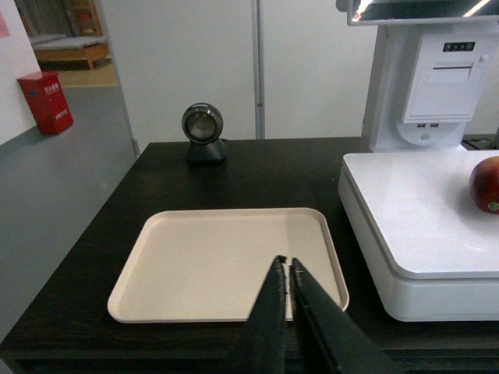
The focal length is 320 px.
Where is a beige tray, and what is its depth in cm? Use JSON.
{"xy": [198, 264], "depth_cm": 45.7}
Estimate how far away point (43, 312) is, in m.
0.395
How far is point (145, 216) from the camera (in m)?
0.559
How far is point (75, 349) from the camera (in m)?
0.355
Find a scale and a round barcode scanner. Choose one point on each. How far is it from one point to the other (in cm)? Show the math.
Scale: at (426, 86), depth: about 52.2 cm
Round barcode scanner: at (201, 118), depth: about 67.9 cm
Gap in the image plane: about 40.3 cm
Depth gap = 67.9 - 52.2 = 15.7 cm
Total distance = sqrt(gap in the image plane^2 + depth gap^2) = sqrt(40.3^2 + 15.7^2) = 43.3 cm
